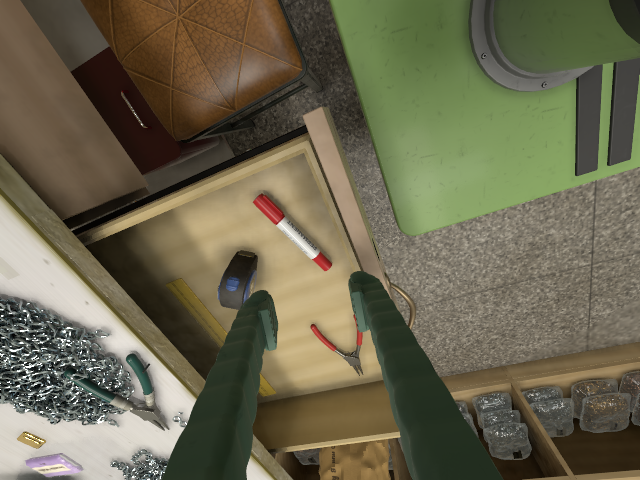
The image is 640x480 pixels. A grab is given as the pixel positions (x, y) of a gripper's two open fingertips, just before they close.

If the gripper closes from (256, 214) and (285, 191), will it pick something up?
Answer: No

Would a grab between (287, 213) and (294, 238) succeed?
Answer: No

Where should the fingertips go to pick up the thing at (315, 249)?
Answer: [[285, 239], [306, 223]]

